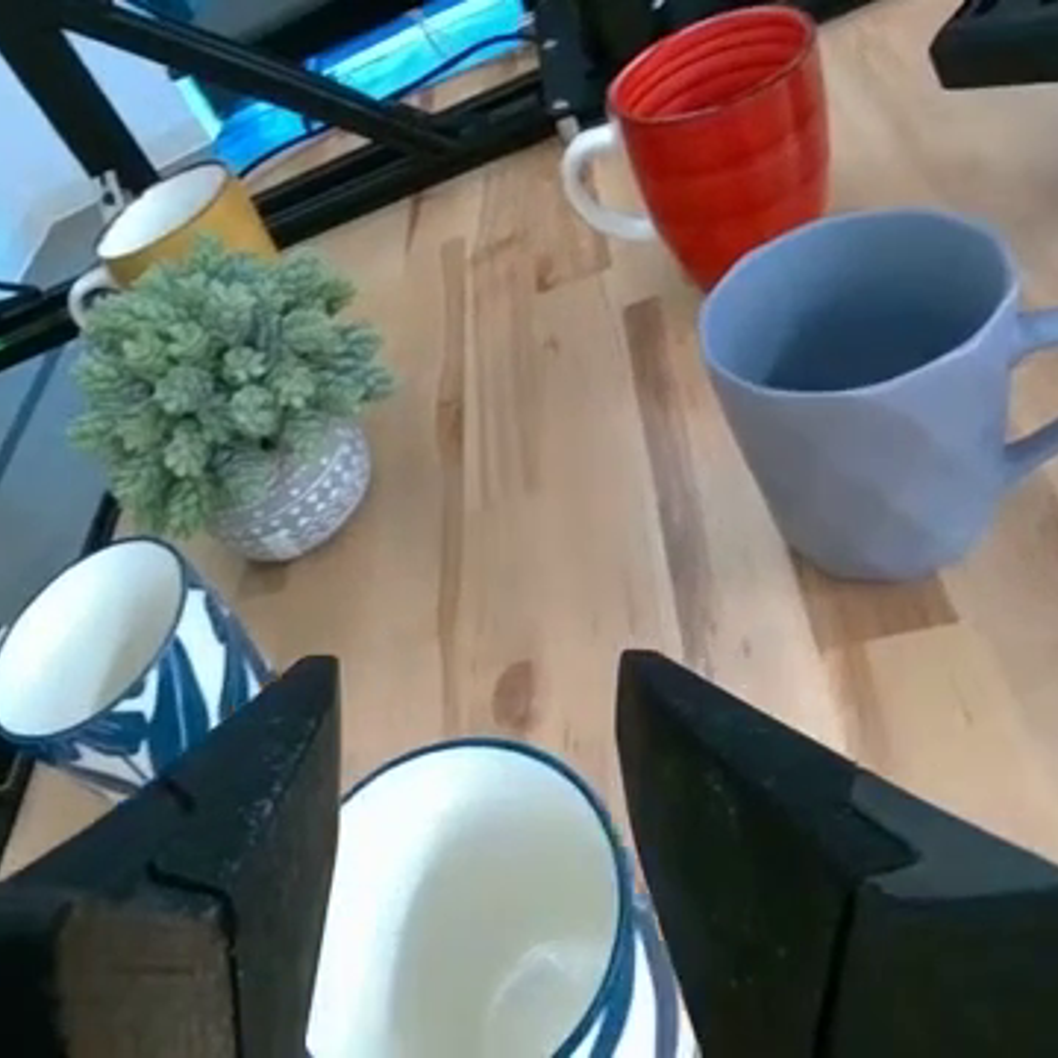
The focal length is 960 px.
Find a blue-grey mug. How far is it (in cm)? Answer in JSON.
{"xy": [868, 324], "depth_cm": 32.6}
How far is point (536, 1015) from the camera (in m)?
0.19
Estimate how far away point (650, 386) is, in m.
0.45
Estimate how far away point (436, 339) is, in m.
0.56
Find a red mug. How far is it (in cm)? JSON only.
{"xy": [724, 121], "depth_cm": 38.4}
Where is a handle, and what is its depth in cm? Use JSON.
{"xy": [627, 224], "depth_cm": 46.0}
